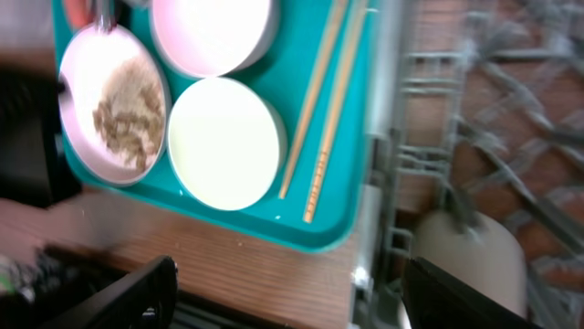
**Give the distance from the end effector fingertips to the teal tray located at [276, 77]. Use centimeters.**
22.3 centimeters

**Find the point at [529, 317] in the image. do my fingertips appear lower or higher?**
higher

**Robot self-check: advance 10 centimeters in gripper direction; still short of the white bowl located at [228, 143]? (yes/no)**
yes

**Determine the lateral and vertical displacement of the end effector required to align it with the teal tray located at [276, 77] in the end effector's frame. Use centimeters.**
left 1.4 centimeters / up 2.8 centimeters

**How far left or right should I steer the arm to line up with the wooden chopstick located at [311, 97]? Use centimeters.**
right 1.9 centimeters

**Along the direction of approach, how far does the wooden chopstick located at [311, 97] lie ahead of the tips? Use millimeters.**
201 millimeters

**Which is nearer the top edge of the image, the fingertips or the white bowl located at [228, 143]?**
the white bowl located at [228, 143]

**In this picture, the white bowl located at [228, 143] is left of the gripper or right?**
left

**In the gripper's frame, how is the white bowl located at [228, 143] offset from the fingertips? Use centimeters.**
left 5.5 centimeters / down 2.2 centimeters / forward 17.5 centimeters

